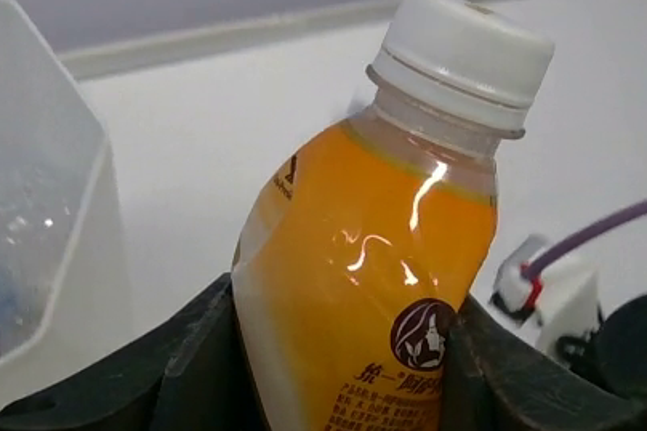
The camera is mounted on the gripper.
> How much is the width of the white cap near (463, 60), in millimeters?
19 millimeters
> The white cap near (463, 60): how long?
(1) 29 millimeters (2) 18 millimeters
(1)
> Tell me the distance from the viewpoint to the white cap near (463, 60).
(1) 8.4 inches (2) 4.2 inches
(2)
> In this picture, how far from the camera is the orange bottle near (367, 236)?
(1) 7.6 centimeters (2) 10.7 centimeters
(2)
